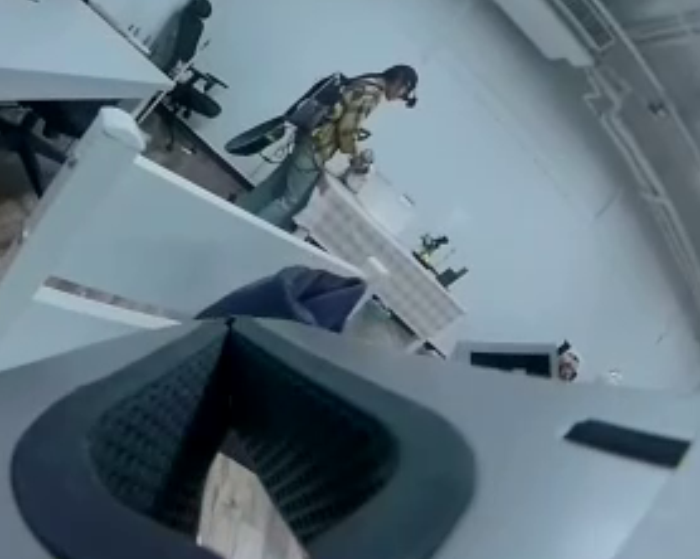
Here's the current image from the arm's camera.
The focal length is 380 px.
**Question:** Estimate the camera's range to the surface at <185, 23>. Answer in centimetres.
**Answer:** The camera is 212.6 centimetres from the surface at <185, 23>.

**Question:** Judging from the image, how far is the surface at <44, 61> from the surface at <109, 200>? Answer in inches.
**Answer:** The distance is about 13.5 inches.

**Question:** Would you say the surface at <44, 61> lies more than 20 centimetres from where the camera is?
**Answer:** yes

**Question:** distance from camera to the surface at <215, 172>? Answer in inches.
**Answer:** Close to 113.6 inches.

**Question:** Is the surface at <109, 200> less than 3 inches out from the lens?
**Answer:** no

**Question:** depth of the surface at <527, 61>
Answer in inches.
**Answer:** Its depth is about 123.2 inches.

